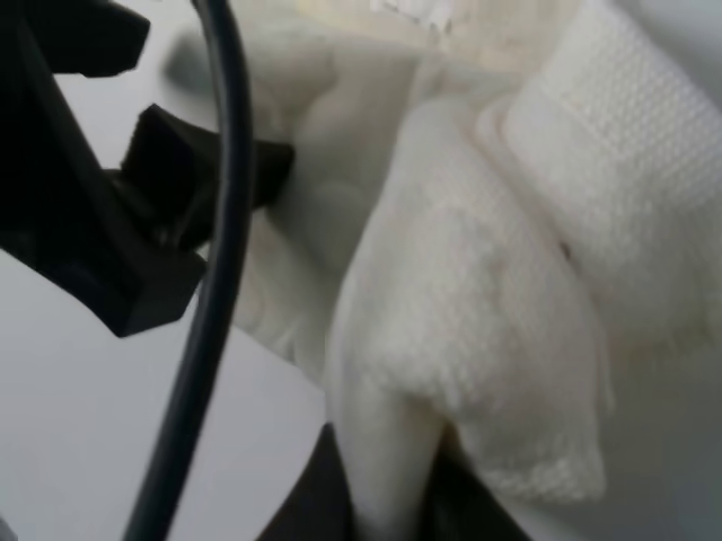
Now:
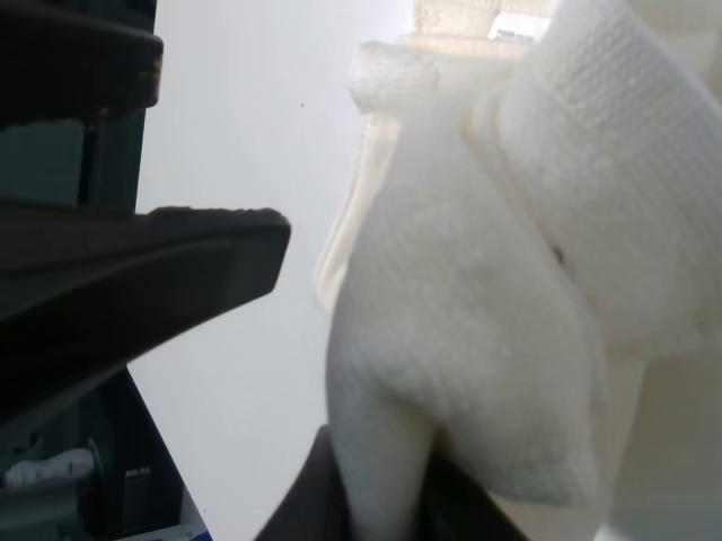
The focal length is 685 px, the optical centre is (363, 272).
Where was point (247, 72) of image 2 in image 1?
out of view
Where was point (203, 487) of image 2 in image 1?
out of view
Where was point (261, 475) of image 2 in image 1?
[2, 366]
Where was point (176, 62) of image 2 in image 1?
out of view
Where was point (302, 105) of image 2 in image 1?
out of view
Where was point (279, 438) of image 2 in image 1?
[23, 327]
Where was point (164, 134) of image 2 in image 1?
out of view
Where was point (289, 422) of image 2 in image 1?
[34, 308]
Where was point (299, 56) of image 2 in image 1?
out of view
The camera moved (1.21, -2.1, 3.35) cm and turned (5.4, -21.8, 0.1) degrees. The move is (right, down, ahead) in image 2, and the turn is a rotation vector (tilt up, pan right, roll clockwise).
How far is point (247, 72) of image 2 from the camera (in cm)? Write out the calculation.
Match in image 1: out of view, so can't triangulate
Depth ≈ 33.8 cm
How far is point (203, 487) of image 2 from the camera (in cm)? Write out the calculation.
Match in image 1: out of view, so can't triangulate
Depth ≈ 42.0 cm
